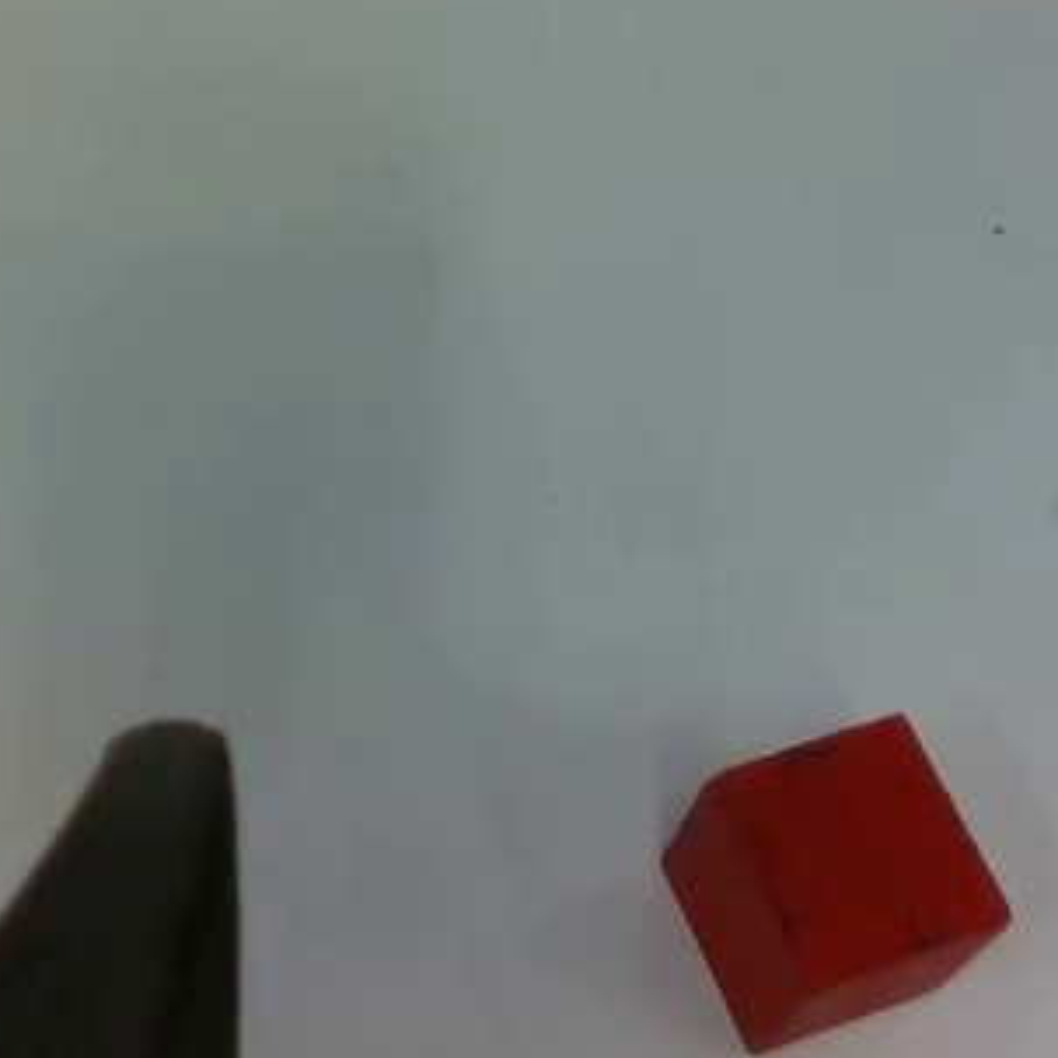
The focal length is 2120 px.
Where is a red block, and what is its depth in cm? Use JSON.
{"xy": [832, 881], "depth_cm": 45.3}
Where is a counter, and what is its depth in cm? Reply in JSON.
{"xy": [790, 378], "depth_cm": 59.5}
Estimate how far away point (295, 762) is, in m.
0.514
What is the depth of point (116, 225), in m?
0.606
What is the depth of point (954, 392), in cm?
59.7
